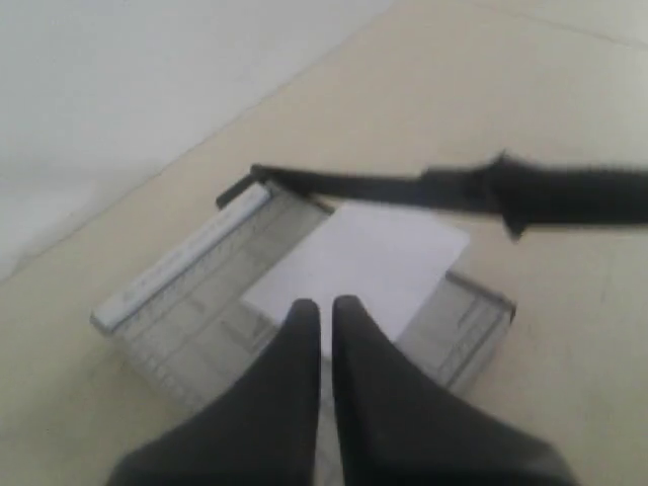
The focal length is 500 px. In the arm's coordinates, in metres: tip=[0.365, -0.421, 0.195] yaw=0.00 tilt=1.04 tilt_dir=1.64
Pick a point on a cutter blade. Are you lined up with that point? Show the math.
Cutter blade: at (455, 188)
Where the gripper would land, going straight down: below the image
Error right in the image ≈ 0.058 m
Error up in the image ≈ 0.129 m
Image right, in the arm's axes = (cos(yaw), sin(yaw)) = (cos(0.00), sin(0.00)) = (1.000, 0.000)
Image up, in the arm's axes = (-sin(yaw), cos(yaw)) = (0.000, 1.000)
Move = error right × image right + error up × image up = 0.058 × (1.000, 0.000) + 0.129 × (0.000, 1.000) = (0.058, 0.129) m
New position = tip + move = (0.365, -0.421) + (0.058, 0.129) = (0.423, -0.292) m
Length of the move = √(0.058² + 0.129²) = 0.141 m
Lined up (within 0.02 m)? 0.141 ≥ 0.02, so no
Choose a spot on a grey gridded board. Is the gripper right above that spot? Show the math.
Grey gridded board: at (192, 293)
Where the gripper would land, going straight down: below the image
Error right in the image ≈ -0.116 m
Error up in the image ≈ 0.133 m
Image right, in the arm's axes = (cos(yaw), sin(yaw)) = (cos(0.00), sin(0.00)) = (1.000, 0.000)
Image up, in the arm's axes = (-sin(yaw), cos(yaw)) = (0.000, 1.000)
Move = error right × image right + error up × image up = -0.116 × (1.000, 0.000) + 0.133 × (0.000, 1.000) = (-0.116, 0.133) m
New position = tip + move = (0.365, -0.421) + (-0.116, 0.133) = (0.249, -0.288) m
Length of the move = √((-0.116)² + 0.133²) = 0.176 m
Lined up (within 0.02 m)? 0.176 ≥ 0.02, so no
